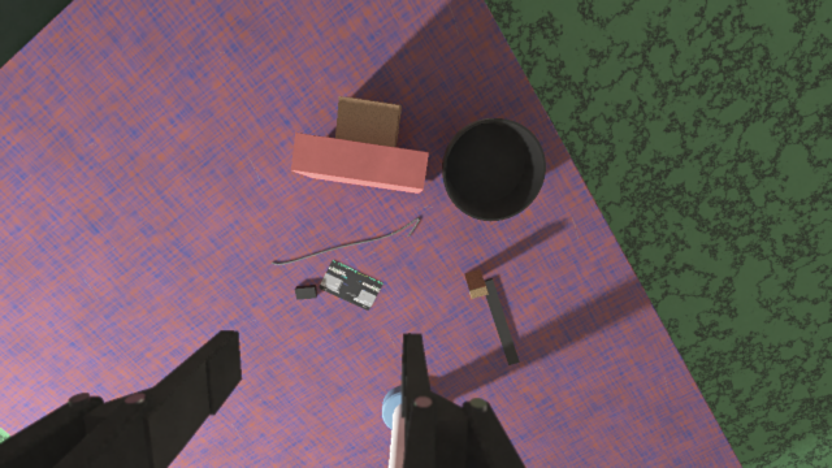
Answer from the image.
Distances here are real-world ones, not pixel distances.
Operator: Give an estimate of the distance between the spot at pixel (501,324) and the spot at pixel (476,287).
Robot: 115 mm
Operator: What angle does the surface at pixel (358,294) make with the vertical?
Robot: 90 deg
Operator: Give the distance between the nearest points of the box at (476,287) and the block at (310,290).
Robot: 230 mm
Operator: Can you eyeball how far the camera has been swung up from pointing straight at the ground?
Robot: 18 deg
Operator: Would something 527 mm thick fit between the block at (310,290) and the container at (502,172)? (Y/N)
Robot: N
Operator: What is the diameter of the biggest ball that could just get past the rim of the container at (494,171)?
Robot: 122 mm
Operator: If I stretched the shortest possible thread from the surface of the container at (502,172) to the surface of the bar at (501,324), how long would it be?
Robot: 116 mm
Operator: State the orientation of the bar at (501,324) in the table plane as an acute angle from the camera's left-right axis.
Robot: 70 deg
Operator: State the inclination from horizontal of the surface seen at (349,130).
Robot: 0 deg
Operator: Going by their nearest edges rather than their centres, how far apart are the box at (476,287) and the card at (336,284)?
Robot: 126 mm
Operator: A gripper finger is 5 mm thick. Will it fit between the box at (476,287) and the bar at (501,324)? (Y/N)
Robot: Y
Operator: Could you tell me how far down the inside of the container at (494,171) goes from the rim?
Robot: 66 mm
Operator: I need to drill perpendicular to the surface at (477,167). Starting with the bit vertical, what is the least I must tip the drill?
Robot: 0 deg
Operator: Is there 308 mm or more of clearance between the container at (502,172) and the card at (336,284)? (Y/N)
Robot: N
